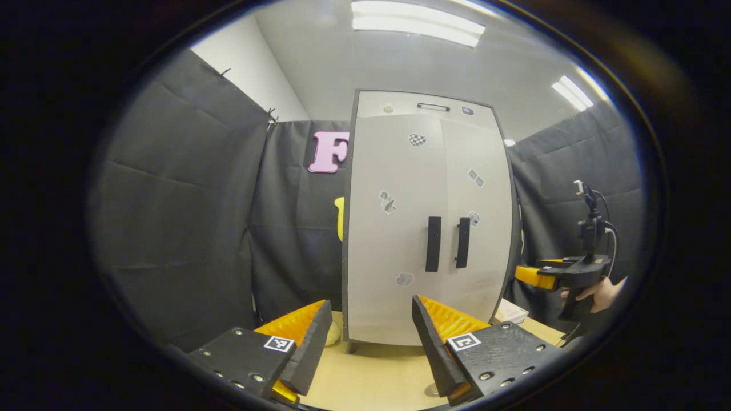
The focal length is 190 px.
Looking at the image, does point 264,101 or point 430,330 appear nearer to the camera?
point 430,330

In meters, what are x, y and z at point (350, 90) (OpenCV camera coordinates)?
(-0.198, -1.779, 1.940)

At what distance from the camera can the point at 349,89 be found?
6.322 ft

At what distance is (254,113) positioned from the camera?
93.0 centimetres

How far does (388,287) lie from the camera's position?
0.382 meters

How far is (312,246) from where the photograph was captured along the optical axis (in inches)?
38.94

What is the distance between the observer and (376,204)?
0.413 meters

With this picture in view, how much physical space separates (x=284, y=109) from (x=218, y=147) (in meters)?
1.494

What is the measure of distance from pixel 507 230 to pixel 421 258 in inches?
9.68

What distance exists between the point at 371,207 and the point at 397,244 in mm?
112

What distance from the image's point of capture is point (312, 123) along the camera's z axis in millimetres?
1164

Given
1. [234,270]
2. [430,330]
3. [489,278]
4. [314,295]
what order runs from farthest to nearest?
[314,295] > [234,270] > [489,278] > [430,330]

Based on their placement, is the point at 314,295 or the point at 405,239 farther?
the point at 314,295

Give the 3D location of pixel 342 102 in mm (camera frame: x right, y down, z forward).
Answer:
(-341, -1750, 2219)

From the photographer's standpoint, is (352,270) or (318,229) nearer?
(352,270)

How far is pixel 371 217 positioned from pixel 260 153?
1022 mm

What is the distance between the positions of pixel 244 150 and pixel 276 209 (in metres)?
0.475

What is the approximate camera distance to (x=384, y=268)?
1.279 ft

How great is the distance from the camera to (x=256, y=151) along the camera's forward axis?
0.981m

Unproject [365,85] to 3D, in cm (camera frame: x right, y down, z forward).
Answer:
(-0.1, -177.3, 181.5)

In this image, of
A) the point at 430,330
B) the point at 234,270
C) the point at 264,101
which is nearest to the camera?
the point at 430,330

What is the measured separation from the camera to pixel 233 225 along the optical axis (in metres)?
0.802

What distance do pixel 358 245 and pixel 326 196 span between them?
2.334 feet
